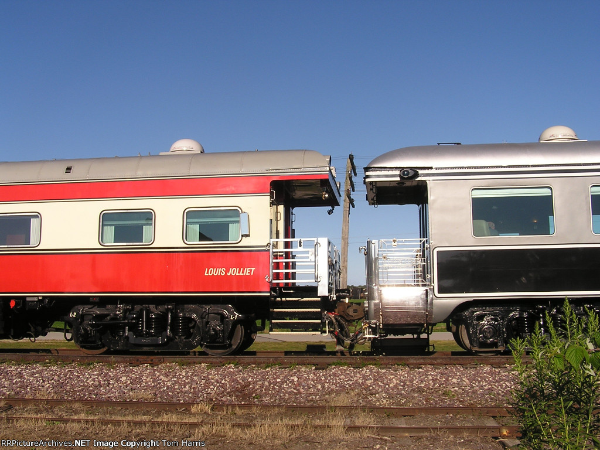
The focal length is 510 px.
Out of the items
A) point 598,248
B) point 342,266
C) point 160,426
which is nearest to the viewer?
point 160,426

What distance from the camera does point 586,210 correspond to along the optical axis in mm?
9227

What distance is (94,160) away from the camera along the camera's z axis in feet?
35.6

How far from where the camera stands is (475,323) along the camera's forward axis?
945 centimetres

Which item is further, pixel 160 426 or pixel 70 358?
pixel 70 358

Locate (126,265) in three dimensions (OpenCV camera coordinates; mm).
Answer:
(-3464, 800, 10227)

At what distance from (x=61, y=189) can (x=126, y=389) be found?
4.69 meters

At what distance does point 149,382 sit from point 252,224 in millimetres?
3408

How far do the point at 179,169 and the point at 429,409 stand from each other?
6581mm

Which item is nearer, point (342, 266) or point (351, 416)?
point (351, 416)

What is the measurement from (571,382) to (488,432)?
1.64m

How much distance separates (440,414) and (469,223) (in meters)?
3.96

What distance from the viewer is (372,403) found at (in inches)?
283

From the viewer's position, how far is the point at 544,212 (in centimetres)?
937

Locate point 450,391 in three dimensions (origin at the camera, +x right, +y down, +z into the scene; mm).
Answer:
(2244, 2471, 7629)

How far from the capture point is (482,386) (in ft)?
25.5

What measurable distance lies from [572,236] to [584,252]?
352 millimetres

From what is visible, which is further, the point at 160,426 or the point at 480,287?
the point at 480,287

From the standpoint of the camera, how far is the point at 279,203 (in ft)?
36.1

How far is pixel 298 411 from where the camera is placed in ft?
22.5

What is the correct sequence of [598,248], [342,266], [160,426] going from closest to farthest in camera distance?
1. [160,426]
2. [598,248]
3. [342,266]

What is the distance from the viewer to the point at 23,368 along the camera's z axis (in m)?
9.41

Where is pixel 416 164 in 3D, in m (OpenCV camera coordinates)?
(2.21, -1.14, 9.73)
